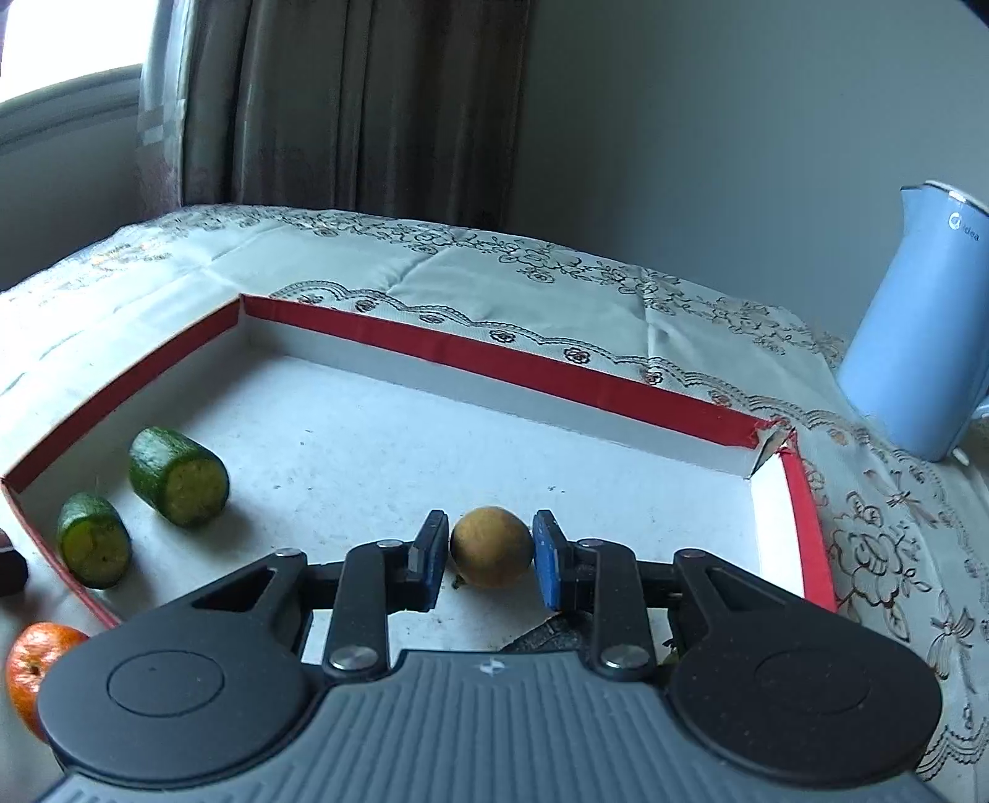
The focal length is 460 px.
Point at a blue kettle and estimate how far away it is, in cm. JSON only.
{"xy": [887, 375], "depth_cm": 28.9}
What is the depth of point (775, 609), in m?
0.07
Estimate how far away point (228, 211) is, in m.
0.52
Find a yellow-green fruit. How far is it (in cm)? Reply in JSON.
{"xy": [492, 547], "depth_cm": 12.1}
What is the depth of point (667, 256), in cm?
100.6
